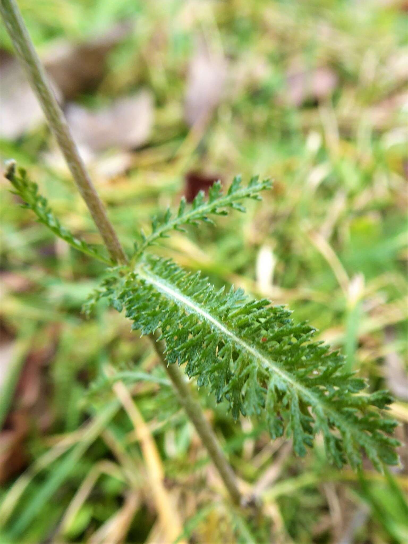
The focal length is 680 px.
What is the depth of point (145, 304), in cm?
9.7
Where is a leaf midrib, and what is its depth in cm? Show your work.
Position in the image: (242, 344)
Edges: (137, 266), (376, 444)
Size in the image = sqrt((376 - 137)^2 + (444 - 266)^2) = 298 px
Real size ≈ 4.2 cm
Distance from the camera = focal length * real size / size in the image = 680 * 4.2 / 298 = 9.6 cm
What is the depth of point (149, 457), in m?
0.167
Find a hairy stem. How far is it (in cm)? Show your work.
Position in the image: (199, 423)
Edges: (152, 334), (240, 502)
Size in the image = sqrt((240 - 152)^2 + (502 - 334)^2) = 190 px
Real size ≈ 3.4 cm
Distance from the camera = focal length * real size / size in the image = 680 * 3.4 / 190 = 12.2 cm
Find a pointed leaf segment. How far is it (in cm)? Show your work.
Position in the image: (259, 362)
Edges: (127, 275), (396, 456)
Size in the image = sqrt((396 - 127)^2 + (456 - 275)^2) = 324 px
Real size ≈ 4.4 cm
Distance from the camera = focal length * real size / size in the image = 680 * 4.4 / 324 = 9.2 cm
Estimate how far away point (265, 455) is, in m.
0.165
